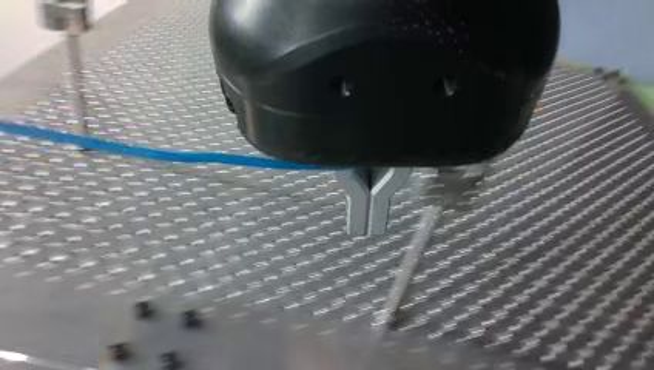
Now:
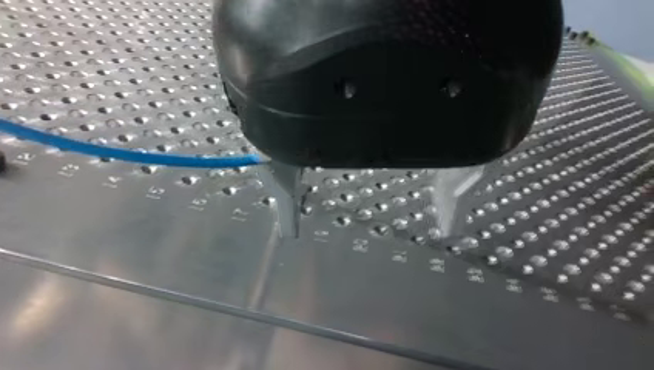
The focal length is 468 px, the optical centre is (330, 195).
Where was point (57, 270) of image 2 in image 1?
out of view
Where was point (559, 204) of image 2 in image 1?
[603, 291]
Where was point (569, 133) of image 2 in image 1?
[607, 208]
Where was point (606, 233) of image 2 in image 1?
[644, 316]
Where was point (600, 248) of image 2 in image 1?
[639, 333]
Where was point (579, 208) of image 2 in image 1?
[620, 294]
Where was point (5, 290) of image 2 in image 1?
out of view
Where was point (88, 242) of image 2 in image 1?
out of view
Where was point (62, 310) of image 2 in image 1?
out of view
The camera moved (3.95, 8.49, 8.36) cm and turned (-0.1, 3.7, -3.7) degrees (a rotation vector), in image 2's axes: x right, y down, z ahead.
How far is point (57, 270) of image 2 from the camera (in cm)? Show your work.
In image 1: out of view, so can't triangulate
Depth ~ 17.4 cm
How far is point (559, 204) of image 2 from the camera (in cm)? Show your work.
In image 1: (603, 291)
Lens distortion: small
With the camera's turn undone = (603, 291) rotated by (0.1, -3.7, 3.7) degrees = (557, 303)
Parallax in y = 303 - 204 = 99 px
Pixels from centre = 303 - 195 = 108 px
Depth = (focal length * move down - pixels from centre * move ahead) / parallax = (468 * 8.49 - 108 * 8.36) / 99 = (3973.32 - 902.88) / 99 = 3070.44 / 99 = 31.0 cm
